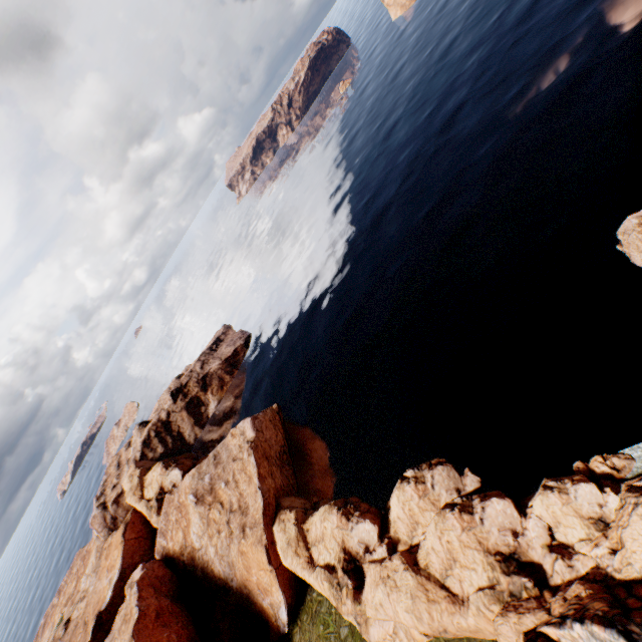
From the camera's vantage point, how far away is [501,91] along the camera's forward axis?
4803 centimetres

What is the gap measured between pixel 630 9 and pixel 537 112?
1313 cm

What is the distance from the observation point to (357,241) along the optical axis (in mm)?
60000

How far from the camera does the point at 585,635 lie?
14.1 m

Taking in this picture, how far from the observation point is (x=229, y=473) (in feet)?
143

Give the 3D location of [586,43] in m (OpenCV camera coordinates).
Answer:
(32.62, -34.10, 39.47)

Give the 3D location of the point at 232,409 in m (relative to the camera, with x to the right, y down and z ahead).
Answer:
(-18.53, 18.53, 67.00)

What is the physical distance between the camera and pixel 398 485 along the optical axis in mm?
29031

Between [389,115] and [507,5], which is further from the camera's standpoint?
[389,115]

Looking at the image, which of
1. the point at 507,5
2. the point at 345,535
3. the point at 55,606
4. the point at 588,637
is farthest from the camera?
the point at 55,606

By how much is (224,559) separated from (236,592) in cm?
379

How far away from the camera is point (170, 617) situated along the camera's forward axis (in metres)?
37.3

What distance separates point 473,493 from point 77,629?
68.7 meters

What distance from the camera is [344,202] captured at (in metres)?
73.2

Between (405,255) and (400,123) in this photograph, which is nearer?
(405,255)

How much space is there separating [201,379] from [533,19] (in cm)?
8932

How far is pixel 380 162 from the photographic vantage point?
6856 centimetres

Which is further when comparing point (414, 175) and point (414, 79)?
point (414, 79)

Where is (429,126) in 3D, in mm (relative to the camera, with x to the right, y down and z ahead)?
(20153, -35941, 59438)

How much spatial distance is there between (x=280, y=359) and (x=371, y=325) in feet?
74.8

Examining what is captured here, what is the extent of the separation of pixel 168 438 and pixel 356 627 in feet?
197

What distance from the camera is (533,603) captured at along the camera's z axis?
690 inches

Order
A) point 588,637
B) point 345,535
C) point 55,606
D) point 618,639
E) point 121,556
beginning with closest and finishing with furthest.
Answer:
point 618,639
point 588,637
point 345,535
point 121,556
point 55,606
